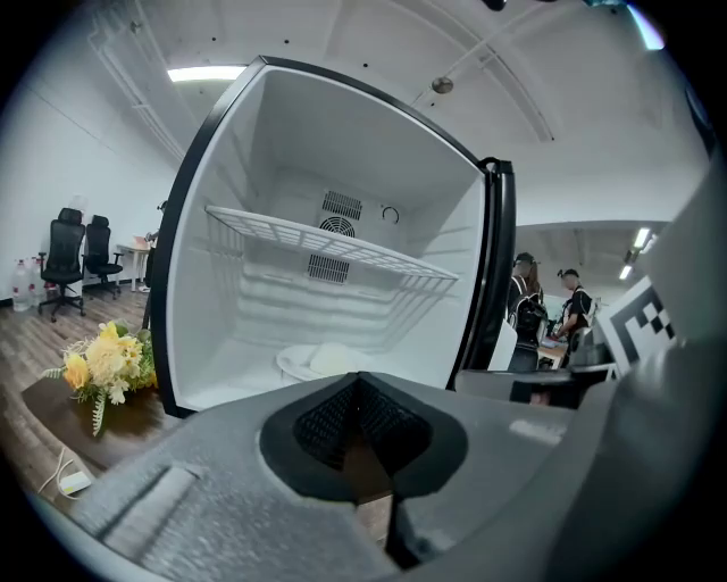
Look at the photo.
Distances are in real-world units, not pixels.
I want to know how far point (203, 271) is from point (275, 174).
Answer:
265 millimetres
I want to know how far point (284, 318) is from point (402, 374).
Answer:
271 millimetres
I want to know how far point (495, 344) is from point (502, 271).
Answer:
117 millimetres
Depth of point (502, 271) from the viewer?
Answer:
220 millimetres
Check if point (203, 271) is closer to camera than point (433, 231).
Answer:
yes
